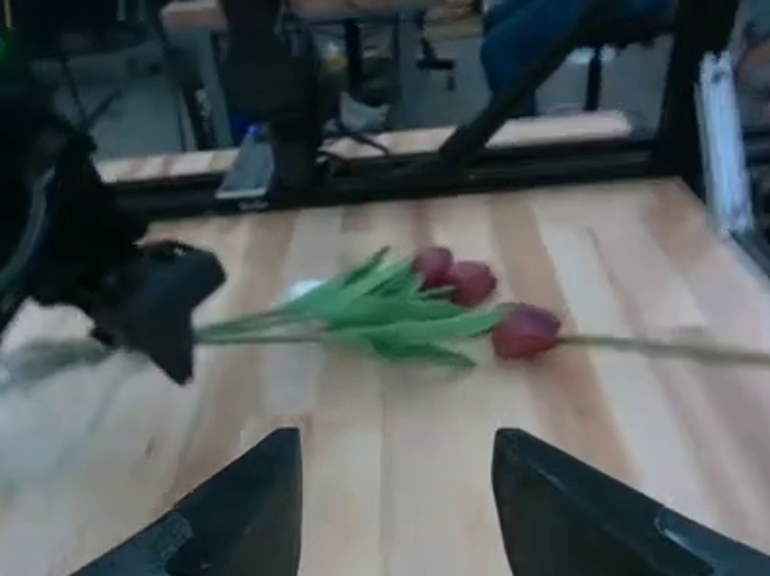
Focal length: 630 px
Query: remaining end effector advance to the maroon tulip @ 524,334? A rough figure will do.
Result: Something like 30 cm.
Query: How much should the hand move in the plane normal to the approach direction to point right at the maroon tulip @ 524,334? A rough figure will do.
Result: Shift 11 cm to the right and 8 cm down.
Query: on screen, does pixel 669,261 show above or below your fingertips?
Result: Pixel 669,261 appears above the fingertips in the photo.
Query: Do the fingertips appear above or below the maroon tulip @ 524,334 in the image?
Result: The fingertips appear below the maroon tulip @ 524,334 in the image.
